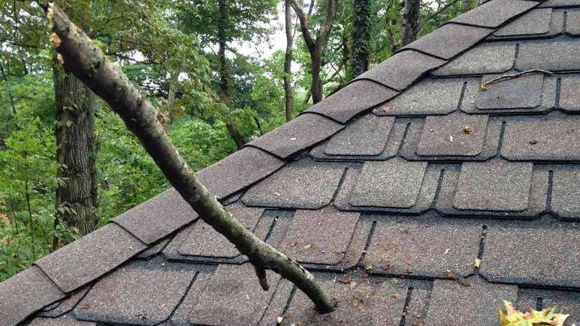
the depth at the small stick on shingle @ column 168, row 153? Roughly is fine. around 1.4 m
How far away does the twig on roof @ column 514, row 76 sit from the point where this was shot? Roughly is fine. around 2.3 m
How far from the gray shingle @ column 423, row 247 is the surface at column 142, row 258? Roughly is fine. around 0.7 m
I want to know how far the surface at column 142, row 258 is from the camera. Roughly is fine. around 2.0 m
